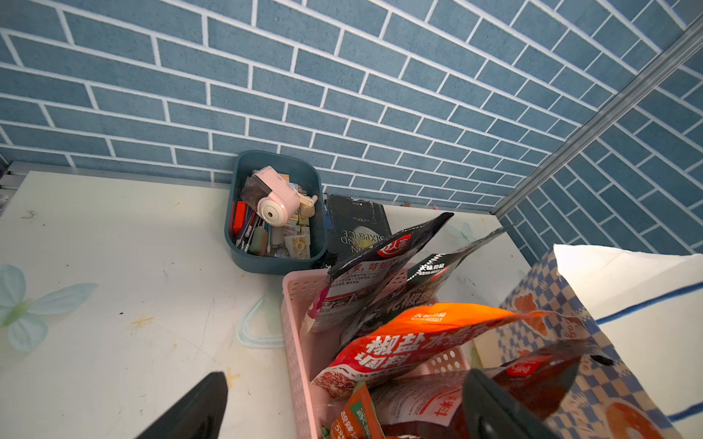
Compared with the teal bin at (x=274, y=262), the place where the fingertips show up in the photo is lower.
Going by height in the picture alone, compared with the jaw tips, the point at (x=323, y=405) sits lower.
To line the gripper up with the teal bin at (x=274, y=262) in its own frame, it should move 0.11 m to the left and 0.12 m down.
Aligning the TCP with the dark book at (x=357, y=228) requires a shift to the right.
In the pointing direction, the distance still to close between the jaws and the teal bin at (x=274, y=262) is 0.27 m.
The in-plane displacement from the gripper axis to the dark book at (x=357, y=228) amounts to 0.03 m to the right and 0.14 m down.
